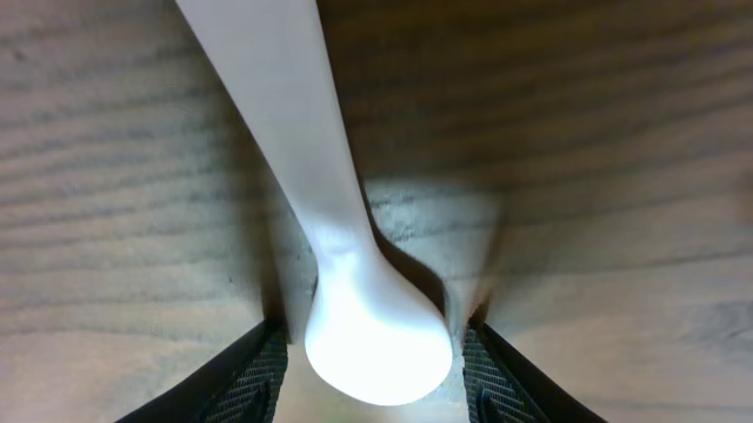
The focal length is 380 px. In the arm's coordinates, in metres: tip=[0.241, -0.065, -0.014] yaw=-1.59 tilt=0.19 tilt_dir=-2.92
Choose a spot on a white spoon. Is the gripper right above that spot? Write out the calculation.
White spoon: at (378, 335)
Spot straight below the gripper: (372, 349)
Offset right in the image ≈ 0.002 m
Offset up in the image ≈ 0.011 m
Image right, in the arm's axes = (cos(yaw), sin(yaw)) = (cos(-1.59), sin(-1.59)) = (-0.019, -1.000)
Image up, in the arm's axes = (-sin(yaw), cos(yaw)) = (1.000, -0.019)
Move = offset right × image right + offset up × image up = 0.002 × (-0.019, -1.000) + 0.011 × (1.000, -0.019) = (0.011, -0.002) m
New position = tip + move = (0.241, -0.065) + (0.011, -0.002) = (0.252, -0.067) m
Length of the move = √(0.011² + (-0.002)²) = 0.011 m
Lined up (within 0.02 m)? 0.011 < 0.02, so yes
